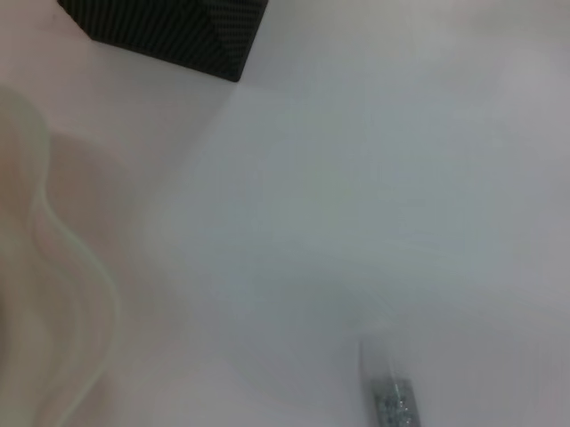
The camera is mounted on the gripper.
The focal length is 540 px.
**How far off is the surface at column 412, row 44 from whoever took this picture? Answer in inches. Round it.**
9 in.

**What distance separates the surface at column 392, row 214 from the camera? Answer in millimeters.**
211 mm.

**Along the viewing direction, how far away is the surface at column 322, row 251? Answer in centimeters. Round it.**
21 cm.

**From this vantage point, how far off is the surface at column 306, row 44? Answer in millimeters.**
228 mm.

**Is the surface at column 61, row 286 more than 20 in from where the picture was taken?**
No.

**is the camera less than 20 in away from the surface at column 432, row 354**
Yes.

